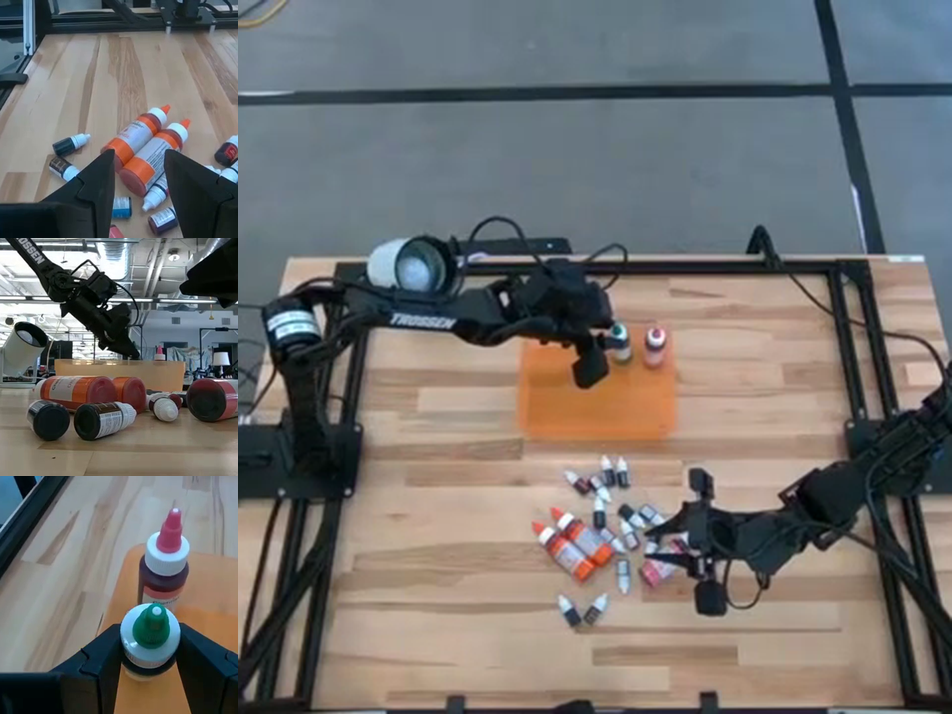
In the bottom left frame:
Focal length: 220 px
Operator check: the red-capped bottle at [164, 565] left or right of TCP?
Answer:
Measured against the claw, the red-capped bottle at [164, 565] lies right.
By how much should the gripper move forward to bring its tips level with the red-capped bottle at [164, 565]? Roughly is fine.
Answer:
The axial distance from the jaws to the red-capped bottle at [164, 565] is 3 cm.
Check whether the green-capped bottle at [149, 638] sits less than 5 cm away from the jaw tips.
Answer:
yes
